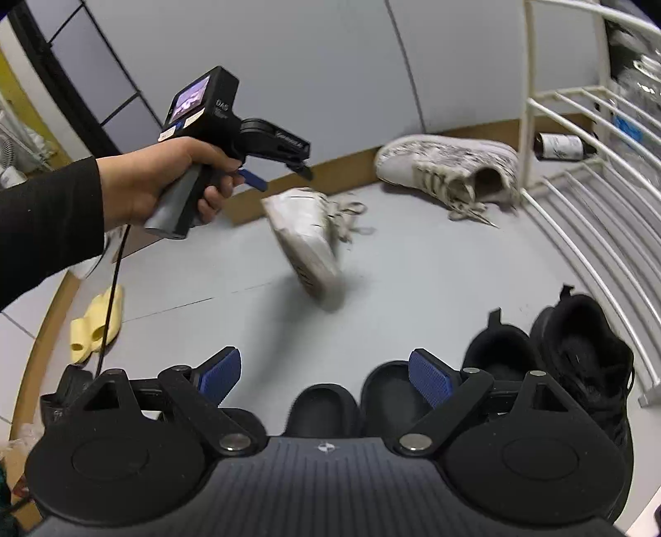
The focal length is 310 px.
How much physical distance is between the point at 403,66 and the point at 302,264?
0.393 metres

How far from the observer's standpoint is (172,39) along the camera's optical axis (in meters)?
0.363

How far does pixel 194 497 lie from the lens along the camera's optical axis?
0.130ft

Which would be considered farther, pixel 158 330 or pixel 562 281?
pixel 158 330

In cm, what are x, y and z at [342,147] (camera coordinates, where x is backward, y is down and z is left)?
(-57.5, -26.3, -2.3)

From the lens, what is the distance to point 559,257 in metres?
0.395

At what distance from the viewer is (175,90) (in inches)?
17.60

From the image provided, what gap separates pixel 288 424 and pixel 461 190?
0.467m

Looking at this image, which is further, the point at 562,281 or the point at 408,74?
the point at 408,74

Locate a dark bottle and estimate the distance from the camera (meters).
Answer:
(558, 147), 0.485 meters

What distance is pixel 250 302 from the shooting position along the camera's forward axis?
56.6cm

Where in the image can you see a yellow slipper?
(97,324)

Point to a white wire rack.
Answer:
[578, 215]

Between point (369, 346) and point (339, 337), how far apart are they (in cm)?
5.0

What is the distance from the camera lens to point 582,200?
1.425 ft

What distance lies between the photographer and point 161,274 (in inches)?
29.58

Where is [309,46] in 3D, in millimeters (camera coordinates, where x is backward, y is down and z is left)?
(-410, -394, 36)

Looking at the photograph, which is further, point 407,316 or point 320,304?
point 320,304

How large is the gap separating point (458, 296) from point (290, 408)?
0.933ft

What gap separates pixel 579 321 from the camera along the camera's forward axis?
0.829 ft
